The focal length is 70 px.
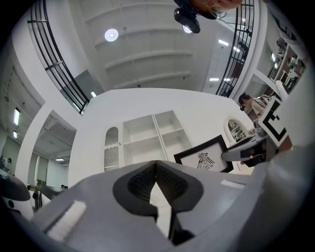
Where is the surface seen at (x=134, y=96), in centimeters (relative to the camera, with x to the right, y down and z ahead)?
(-52.3, -69.8, 168.5)

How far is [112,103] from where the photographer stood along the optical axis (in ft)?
5.353

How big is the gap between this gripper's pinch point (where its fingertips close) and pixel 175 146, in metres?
0.876

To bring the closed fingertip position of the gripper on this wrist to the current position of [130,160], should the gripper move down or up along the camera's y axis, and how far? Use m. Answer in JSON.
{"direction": "down", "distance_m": 0.345}

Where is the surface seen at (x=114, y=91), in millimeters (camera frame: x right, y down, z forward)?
(-1297, -1036, 2014)

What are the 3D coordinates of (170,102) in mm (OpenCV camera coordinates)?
(279, -447, 1418)

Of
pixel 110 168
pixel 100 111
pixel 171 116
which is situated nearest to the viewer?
pixel 110 168

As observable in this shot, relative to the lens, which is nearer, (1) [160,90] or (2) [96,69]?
(1) [160,90]

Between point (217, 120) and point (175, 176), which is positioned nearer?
point (175, 176)

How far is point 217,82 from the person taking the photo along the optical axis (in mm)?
3479

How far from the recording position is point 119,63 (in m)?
2.392

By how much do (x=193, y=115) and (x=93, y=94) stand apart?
160.53 inches

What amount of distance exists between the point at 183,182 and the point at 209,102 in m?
1.812

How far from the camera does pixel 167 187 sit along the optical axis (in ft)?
0.265

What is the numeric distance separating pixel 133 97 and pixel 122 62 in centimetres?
229.5

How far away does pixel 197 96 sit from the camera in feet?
4.969

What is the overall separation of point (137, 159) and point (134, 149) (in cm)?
13.6

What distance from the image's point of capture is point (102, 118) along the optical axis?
134.4cm

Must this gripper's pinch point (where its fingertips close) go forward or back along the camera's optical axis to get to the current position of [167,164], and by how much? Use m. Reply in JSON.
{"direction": "back", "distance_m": 0.020}

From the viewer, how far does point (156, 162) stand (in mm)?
98

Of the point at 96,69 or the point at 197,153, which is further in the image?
the point at 96,69

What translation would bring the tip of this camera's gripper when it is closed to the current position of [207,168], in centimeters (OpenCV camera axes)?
(12.8, 6.4, 4.9)

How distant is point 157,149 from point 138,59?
356.5cm

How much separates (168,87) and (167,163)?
421.9 centimetres

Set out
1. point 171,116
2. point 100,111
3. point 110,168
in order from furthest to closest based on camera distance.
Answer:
point 100,111 > point 171,116 > point 110,168

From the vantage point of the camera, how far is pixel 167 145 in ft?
3.066

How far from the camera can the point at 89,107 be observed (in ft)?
5.573
